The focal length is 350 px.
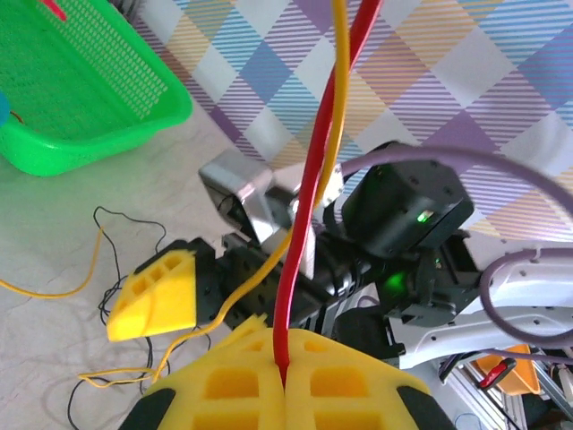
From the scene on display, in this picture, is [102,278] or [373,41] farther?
[373,41]

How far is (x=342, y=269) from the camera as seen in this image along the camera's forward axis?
237 millimetres

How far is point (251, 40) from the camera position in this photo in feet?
2.267

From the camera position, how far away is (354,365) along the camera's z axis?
0.071 metres

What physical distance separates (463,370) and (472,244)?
61.6cm

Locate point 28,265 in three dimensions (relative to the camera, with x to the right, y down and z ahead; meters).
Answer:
(-0.252, 0.049, 0.346)

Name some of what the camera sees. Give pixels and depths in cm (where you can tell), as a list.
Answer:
- green basket (72, 125): 47.0 cm
- yellow cable (336, 107)
- red cable (309, 179)

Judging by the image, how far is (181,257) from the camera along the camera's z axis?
220 millimetres

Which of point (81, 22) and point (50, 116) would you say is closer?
point (50, 116)

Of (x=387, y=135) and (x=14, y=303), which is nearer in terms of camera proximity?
(x=14, y=303)

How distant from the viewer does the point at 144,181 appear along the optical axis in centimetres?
50.4

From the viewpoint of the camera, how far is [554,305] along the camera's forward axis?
1.038ft

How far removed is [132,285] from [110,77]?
0.450m

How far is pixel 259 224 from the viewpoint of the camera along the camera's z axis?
18.0cm

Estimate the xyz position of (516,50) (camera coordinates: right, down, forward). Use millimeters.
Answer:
(353, -249, 523)

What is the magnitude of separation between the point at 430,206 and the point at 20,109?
0.487m

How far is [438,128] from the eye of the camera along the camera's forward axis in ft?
1.993

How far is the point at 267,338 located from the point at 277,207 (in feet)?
0.311
